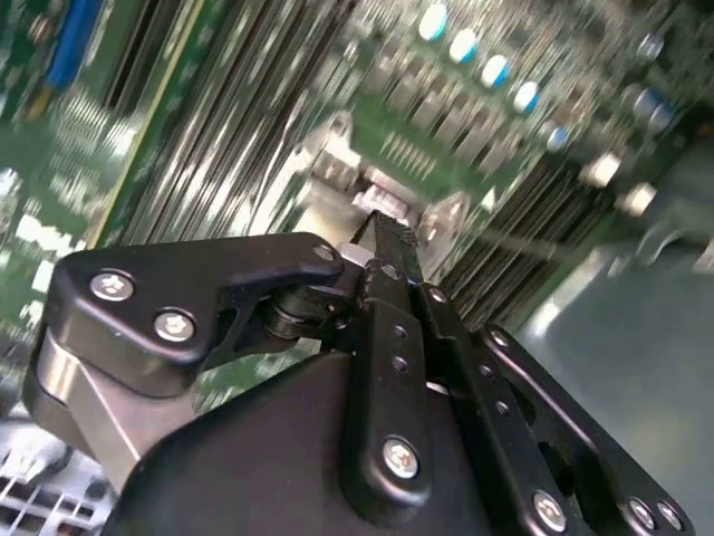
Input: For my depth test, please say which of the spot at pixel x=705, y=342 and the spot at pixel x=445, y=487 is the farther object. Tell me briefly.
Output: Probably the spot at pixel x=705, y=342.
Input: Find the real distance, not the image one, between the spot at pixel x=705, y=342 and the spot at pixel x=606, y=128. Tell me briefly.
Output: Around 8.4cm.
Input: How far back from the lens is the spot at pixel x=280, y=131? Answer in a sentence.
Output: That's 16.1cm.
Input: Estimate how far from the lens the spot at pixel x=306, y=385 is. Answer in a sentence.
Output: Its depth is about 7.9cm.
